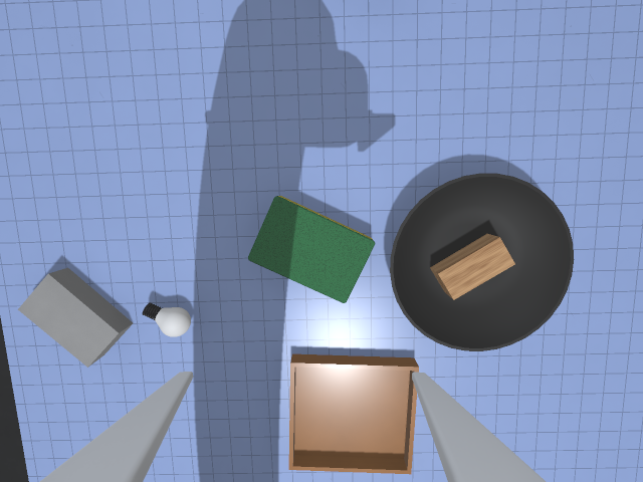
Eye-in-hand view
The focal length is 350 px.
Q: From where this photo was taken, how far away is the bulb at (169,319)?
A: 33.3 cm
Q: From where this photo was taken, how far away is the tray at (352,414)?
A: 37.1 cm
Q: From where this photo was taken, how far away is the bowl at (504,294)?
A: 34.5 cm
Q: From where this photo was taken, how far away is the block at (472,265)?
A: 31.8 cm
Q: From where this photo was taken, how far away is the sponge at (310,249)?
A: 32.2 cm
